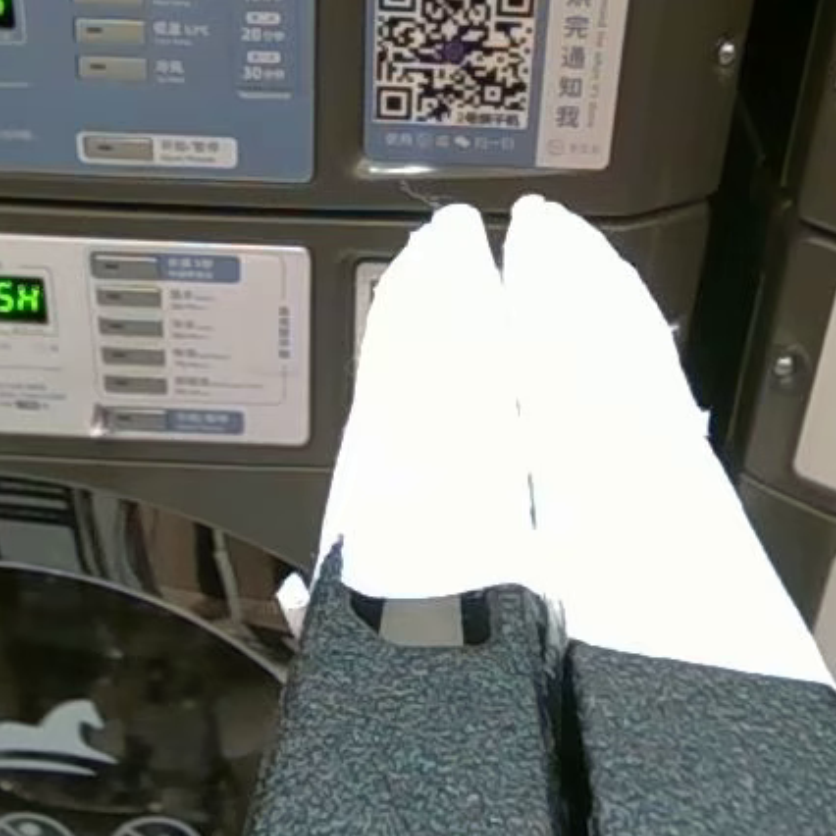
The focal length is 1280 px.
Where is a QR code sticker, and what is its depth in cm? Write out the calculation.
Position in the image: (454, 22)
Edges: (374, 46), (532, 54)
Span in the image = √((532 − 374)² + (54 − 46)²) = 158 px
True span ≈ 6.2 cm
Distance from the camera = focal length × true span ÷ span in the image = 1280 × 6.2 ÷ 158 = 50.2 cm
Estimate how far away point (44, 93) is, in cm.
50.2
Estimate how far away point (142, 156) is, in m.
0.514
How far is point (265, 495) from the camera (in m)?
0.608
